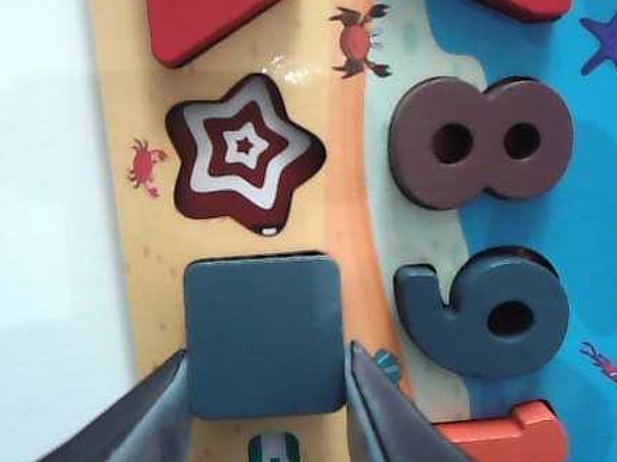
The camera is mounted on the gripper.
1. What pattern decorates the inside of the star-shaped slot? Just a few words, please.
nested dark red and white stars
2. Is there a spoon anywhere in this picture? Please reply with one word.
No
3. Need to know the nearer one: the cube seen at (x=264, y=334) or point (x=252, y=242).
the cube seen at (x=264, y=334)
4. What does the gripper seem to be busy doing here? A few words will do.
placing a block into a puzzle board
